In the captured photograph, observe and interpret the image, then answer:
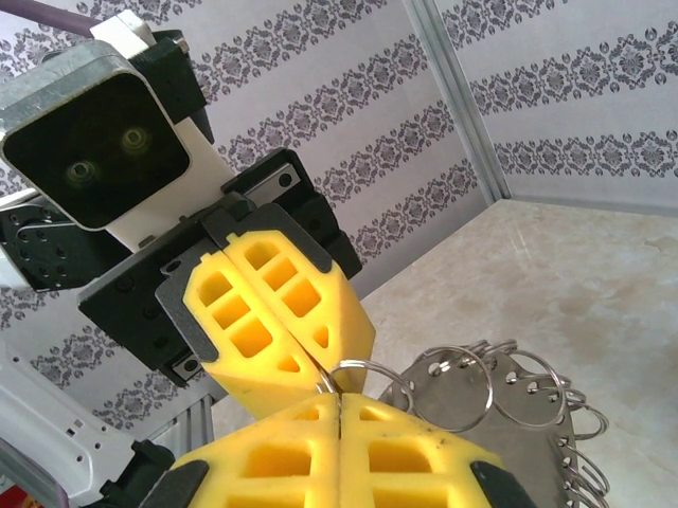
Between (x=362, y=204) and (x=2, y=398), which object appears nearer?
(x=2, y=398)

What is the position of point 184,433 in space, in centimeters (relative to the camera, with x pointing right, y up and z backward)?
(-26.7, -30.3, -71.6)

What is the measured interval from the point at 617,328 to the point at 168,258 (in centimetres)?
48.1

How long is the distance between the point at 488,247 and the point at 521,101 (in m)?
0.262

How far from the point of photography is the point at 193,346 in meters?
0.123

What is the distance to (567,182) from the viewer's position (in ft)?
2.436

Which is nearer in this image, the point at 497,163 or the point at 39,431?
the point at 39,431

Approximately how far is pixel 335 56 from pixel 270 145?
0.200 m

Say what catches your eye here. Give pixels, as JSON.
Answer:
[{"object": "keyring", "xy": [491, 388]}]

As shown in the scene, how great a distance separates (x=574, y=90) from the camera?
62.6cm

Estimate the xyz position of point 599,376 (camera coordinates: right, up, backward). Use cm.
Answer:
(26.2, -11.9, -41.7)

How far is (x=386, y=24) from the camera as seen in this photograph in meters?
0.767

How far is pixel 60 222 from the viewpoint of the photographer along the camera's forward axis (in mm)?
232

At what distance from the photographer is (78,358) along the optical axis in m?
0.704

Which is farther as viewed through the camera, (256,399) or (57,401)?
(57,401)

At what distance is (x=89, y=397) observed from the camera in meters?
0.722

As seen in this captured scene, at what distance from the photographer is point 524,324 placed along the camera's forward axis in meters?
0.530

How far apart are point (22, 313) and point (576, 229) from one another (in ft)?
2.922
